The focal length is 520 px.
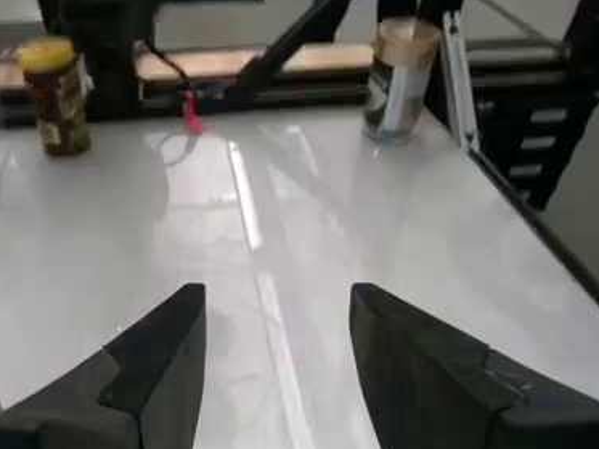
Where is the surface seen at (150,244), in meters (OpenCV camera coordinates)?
(-0.124, 0.017, 0.420)

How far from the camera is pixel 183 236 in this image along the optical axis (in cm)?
43.1

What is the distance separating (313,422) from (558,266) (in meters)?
0.25

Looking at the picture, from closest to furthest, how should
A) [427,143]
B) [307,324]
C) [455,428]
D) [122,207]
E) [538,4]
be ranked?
[455,428] → [307,324] → [122,207] → [427,143] → [538,4]

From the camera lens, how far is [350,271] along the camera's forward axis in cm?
41.7

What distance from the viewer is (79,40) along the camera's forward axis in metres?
0.49

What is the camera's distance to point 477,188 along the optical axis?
1.701 feet

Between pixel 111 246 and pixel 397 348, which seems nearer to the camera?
pixel 397 348

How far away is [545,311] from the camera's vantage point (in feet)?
1.32

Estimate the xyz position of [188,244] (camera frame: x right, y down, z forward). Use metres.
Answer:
(-0.093, 0.017, 0.424)

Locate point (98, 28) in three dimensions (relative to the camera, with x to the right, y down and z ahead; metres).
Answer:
(-0.193, -0.189, 0.474)

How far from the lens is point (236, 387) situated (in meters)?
0.33

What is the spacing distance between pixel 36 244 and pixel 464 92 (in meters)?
0.46

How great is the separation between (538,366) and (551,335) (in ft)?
0.10

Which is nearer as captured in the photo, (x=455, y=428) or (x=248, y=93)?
(x=455, y=428)

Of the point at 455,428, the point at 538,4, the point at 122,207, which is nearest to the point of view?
the point at 455,428

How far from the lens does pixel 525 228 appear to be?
0.48m

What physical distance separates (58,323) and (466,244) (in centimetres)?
32.9

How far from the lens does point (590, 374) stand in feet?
1.20

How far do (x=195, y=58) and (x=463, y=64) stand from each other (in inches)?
12.82

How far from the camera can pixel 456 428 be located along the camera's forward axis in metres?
0.07

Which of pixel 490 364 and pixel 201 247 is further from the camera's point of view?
pixel 201 247

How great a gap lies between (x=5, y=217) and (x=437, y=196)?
39.3 cm
